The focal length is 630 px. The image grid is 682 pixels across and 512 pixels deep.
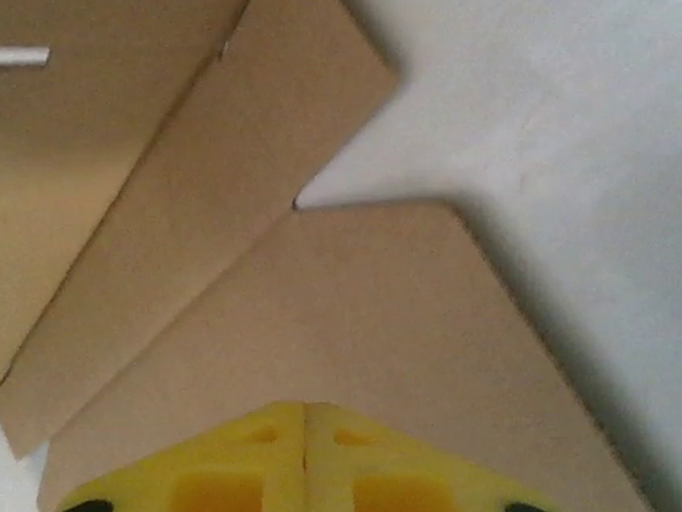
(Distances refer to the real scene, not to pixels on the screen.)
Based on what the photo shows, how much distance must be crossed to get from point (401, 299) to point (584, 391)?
46mm

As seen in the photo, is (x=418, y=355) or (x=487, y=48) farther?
(x=418, y=355)

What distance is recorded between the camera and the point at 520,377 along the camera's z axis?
0.142 m

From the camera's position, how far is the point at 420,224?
0.484 ft

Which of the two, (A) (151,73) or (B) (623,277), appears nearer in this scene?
(B) (623,277)

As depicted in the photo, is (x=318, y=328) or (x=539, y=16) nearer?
(x=539, y=16)

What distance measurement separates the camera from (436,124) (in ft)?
0.450

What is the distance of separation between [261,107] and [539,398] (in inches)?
3.95

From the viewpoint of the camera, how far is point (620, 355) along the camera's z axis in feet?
0.414

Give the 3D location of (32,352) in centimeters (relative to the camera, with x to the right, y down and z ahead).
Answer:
(-16.4, 5.1, 32.5)

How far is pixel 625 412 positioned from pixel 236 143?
0.119m

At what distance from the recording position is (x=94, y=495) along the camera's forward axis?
0.214ft

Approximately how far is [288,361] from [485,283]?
0.075 meters

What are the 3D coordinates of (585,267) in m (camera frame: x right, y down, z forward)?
(0.047, 0.002, 0.125)

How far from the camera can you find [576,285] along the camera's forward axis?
12.8 centimetres

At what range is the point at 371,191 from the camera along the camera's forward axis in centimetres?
15.4

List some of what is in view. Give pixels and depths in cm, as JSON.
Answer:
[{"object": "paper box", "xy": [334, 290], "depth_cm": 17.2}]

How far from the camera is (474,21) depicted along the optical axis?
0.409ft
